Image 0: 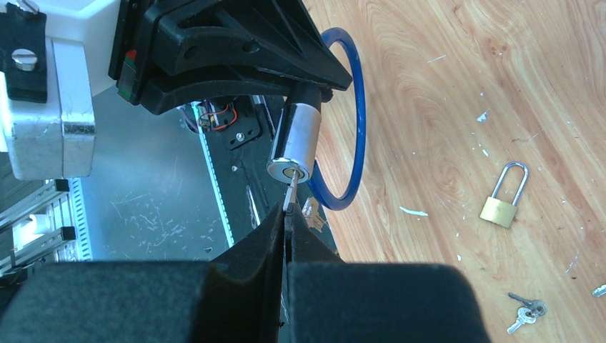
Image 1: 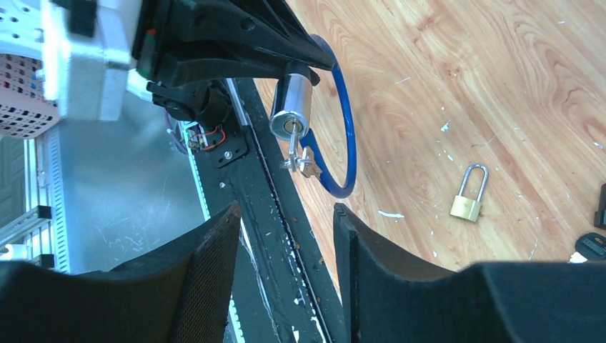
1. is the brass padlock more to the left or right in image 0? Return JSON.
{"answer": "right"}
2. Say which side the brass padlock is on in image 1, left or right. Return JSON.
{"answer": "right"}
